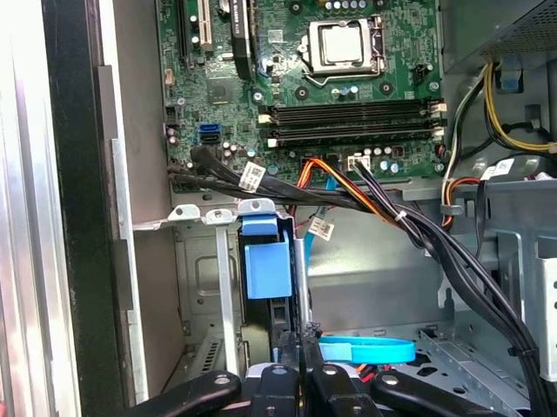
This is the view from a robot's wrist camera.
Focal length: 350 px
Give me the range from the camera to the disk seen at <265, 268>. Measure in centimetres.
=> Roughly 16.4 cm
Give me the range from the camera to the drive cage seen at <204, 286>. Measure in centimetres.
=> Roughly 31.8 cm
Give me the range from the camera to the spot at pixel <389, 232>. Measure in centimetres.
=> Roughly 32.7 cm
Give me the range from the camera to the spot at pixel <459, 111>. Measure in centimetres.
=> Roughly 30.4 cm
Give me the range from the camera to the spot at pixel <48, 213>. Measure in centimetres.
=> Roughly 31.4 cm
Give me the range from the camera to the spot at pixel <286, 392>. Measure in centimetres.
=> Roughly 9.6 cm
